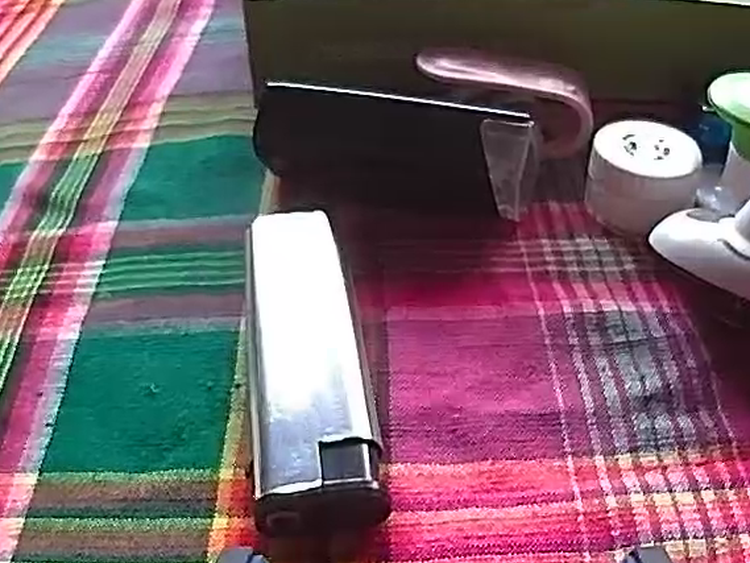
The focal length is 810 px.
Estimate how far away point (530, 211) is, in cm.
19.7
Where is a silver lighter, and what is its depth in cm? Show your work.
Position in the image: (307, 371)
Edge pixels: (247, 377), (362, 364)
Span in the image = √((362 - 247)² + (377 - 364)²) = 116 px
Actual span ≈ 2.1 cm
Depth = focal length × actual span / span in the image = 810 × 2.1 / 116 = 14.7 cm
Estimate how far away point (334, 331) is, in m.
0.153
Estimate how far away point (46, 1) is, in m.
0.310
